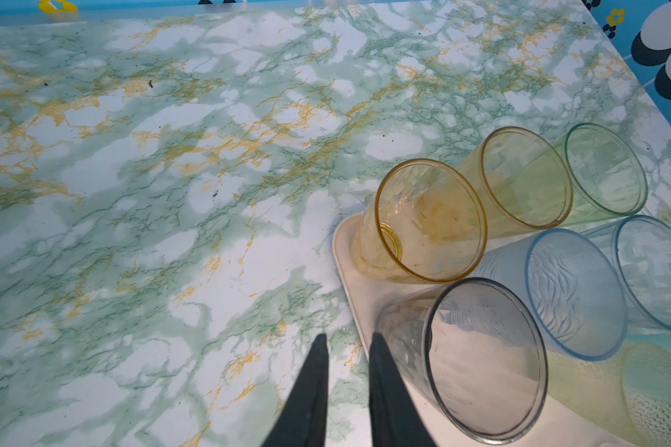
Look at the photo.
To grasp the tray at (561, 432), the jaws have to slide right.
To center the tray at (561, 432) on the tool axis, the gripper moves 23.5 cm right and 26.2 cm down.
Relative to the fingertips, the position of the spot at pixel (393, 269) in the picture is higher.
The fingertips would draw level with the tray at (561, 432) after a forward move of 9.3 cm.
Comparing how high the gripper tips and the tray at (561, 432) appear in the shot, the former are higher.
